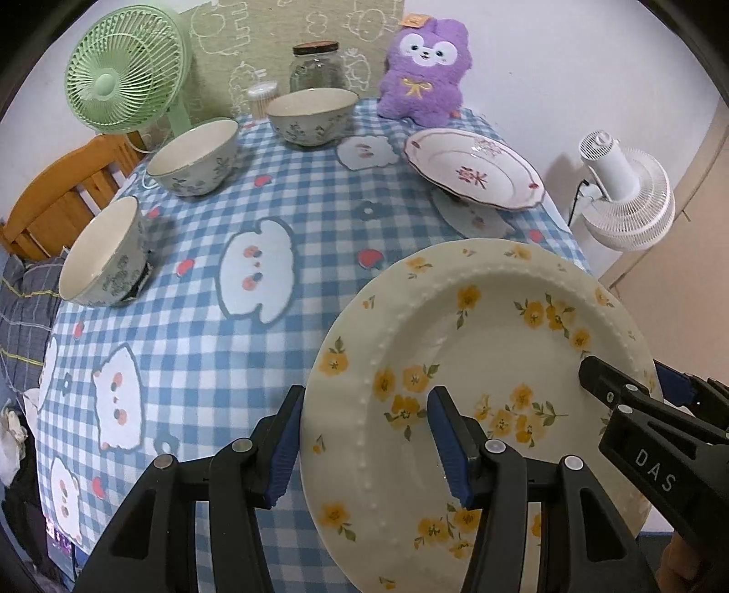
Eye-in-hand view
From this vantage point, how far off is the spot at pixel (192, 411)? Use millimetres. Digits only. 176
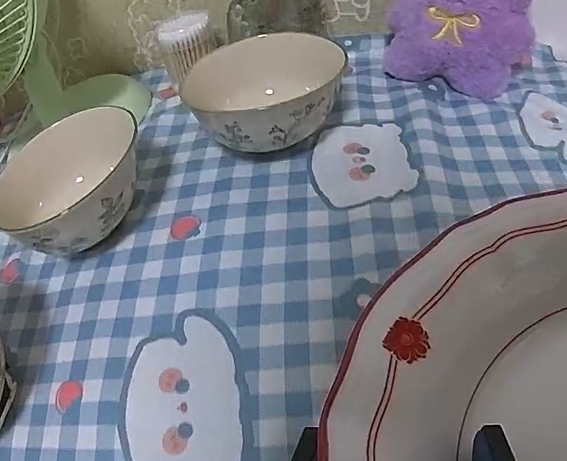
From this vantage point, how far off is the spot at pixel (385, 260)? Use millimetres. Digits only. 288
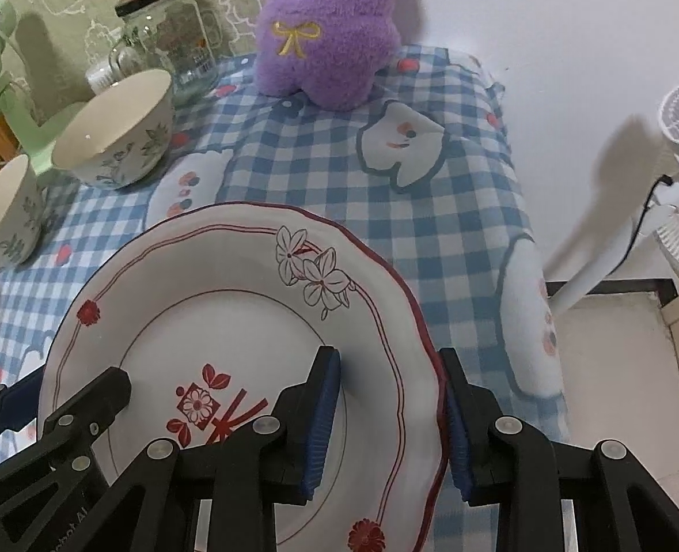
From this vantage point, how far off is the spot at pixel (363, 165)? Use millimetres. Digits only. 246
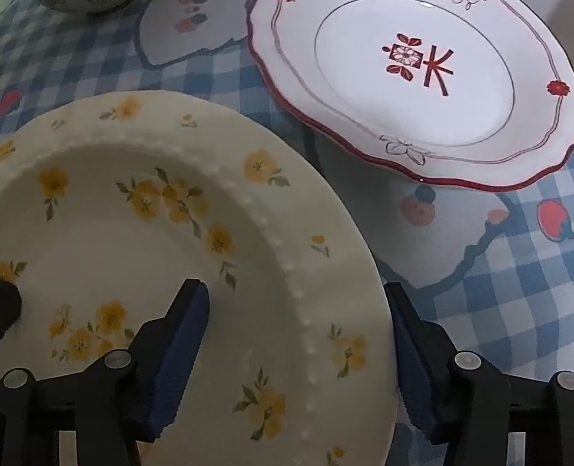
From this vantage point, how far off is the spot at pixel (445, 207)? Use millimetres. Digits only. 147
